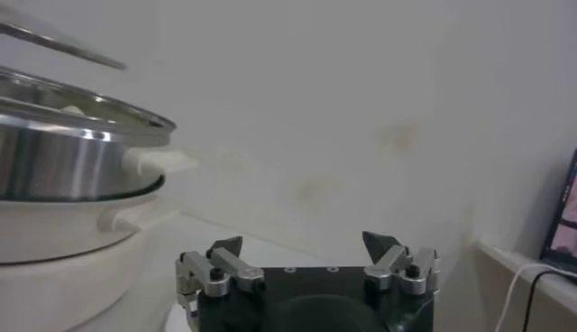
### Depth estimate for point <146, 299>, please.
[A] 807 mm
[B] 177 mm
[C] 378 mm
C

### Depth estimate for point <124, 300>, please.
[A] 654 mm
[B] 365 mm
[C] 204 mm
B

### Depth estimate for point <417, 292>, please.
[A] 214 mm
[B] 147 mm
B

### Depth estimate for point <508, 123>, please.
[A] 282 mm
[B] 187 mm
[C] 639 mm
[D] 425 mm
C

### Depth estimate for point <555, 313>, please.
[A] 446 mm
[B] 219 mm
A

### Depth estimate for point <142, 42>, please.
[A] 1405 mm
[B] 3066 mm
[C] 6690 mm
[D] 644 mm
D

